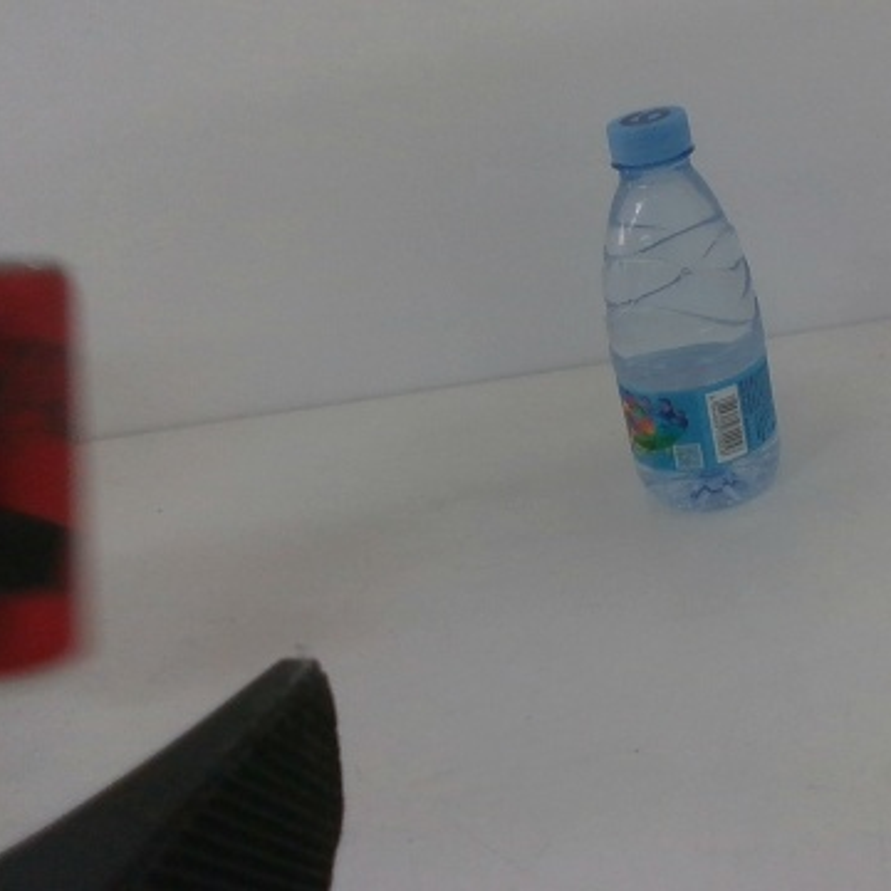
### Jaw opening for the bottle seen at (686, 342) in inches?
2.5 in.

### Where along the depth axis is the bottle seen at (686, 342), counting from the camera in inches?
17.9 in.

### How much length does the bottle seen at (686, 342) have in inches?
6.6 in.

